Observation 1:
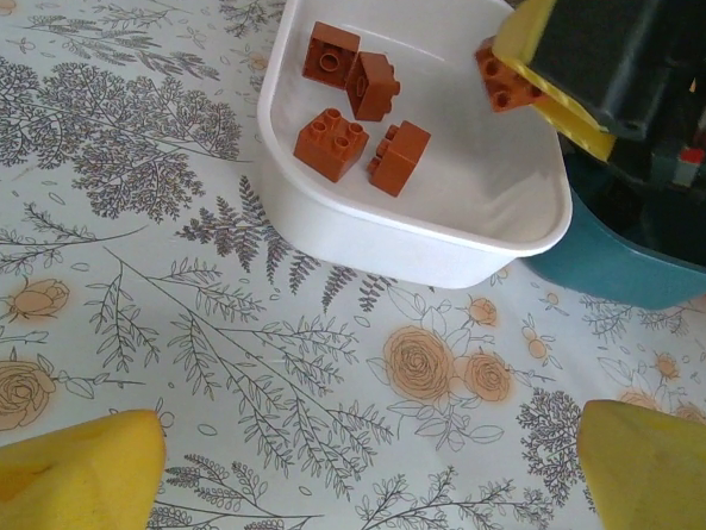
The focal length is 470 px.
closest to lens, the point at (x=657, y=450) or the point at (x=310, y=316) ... the point at (x=657, y=450)
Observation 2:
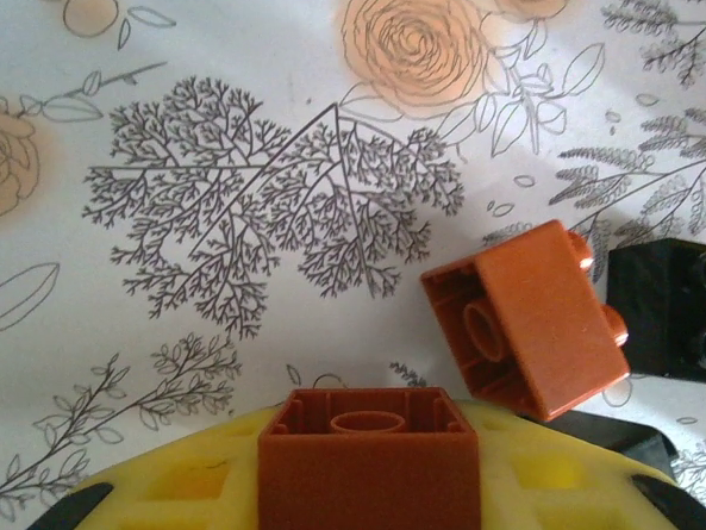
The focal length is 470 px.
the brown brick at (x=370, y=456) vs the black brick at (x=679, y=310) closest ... the brown brick
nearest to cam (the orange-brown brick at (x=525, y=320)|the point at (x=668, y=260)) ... the orange-brown brick at (x=525, y=320)
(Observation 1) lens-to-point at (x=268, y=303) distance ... 22.9 centimetres
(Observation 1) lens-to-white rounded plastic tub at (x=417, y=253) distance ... 21.8 centimetres
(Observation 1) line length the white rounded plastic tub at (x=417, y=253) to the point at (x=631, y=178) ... 10.7 centimetres
